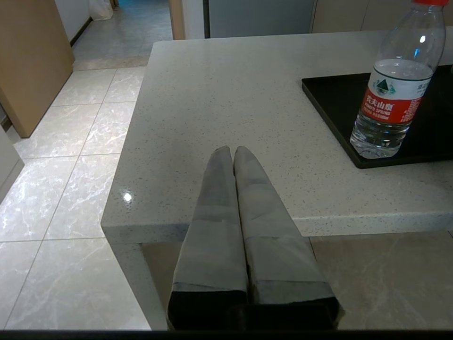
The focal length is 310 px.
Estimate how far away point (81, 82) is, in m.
2.68
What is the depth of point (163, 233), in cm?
39.8
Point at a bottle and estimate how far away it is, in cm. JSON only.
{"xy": [394, 95], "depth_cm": 37.9}
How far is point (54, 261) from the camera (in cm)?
134.7
